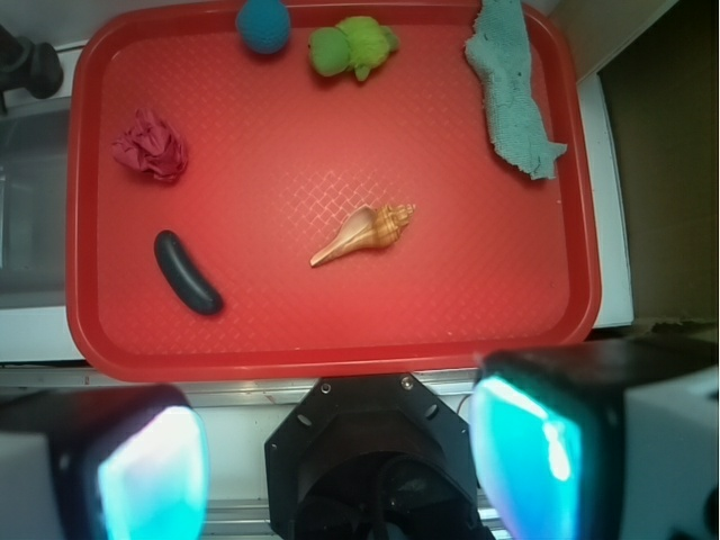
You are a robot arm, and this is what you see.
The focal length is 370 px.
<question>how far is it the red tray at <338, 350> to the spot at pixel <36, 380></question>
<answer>9.6 inches</answer>
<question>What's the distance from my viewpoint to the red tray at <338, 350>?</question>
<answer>11.0 inches</answer>
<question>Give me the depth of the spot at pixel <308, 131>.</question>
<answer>11.6 inches</answer>
